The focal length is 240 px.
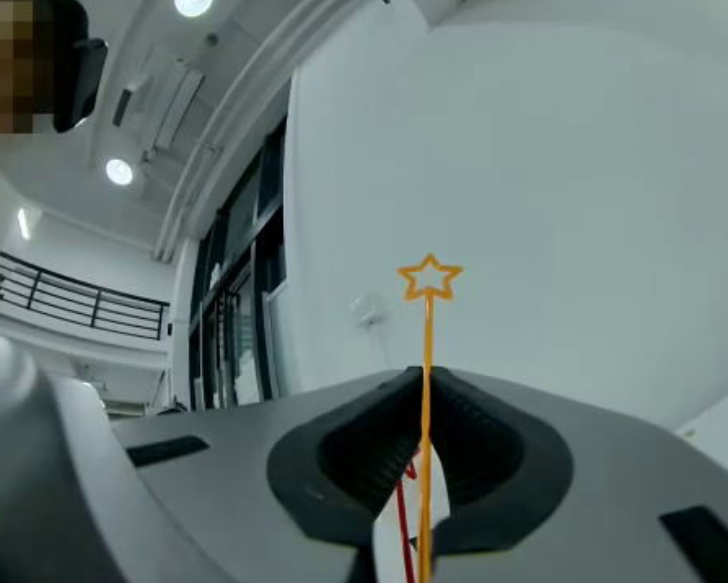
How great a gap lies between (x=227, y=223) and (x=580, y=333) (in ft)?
14.695

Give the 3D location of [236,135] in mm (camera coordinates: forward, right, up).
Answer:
(3128, -1992, 2166)

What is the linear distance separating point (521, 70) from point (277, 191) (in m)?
2.580

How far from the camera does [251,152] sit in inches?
128.83

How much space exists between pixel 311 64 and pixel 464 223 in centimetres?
263.9

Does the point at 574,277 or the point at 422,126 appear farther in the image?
the point at 422,126

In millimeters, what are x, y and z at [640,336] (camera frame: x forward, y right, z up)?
(262, 461, -106)

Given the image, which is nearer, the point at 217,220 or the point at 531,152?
the point at 531,152

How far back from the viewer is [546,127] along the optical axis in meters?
0.410

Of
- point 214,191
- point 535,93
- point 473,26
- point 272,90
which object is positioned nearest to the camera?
point 535,93

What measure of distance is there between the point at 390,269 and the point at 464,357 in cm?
31.6

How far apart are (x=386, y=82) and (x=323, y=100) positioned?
2.099 ft

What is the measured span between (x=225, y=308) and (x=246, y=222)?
1.136 meters

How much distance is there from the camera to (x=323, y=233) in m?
0.960

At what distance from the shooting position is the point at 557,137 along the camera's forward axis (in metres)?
0.389

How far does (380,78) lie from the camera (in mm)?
962

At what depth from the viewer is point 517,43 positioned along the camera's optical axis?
1.550 feet

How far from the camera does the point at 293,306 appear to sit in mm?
986

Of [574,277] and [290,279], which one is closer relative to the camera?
[574,277]

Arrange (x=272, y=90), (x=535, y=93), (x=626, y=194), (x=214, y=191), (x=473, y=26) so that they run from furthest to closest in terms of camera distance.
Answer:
(x=214, y=191)
(x=272, y=90)
(x=473, y=26)
(x=535, y=93)
(x=626, y=194)

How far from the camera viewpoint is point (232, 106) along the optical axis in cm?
272.3

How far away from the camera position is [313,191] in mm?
1095

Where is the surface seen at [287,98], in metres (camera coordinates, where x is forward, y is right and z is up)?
(2.705, -1.160, 2.481)
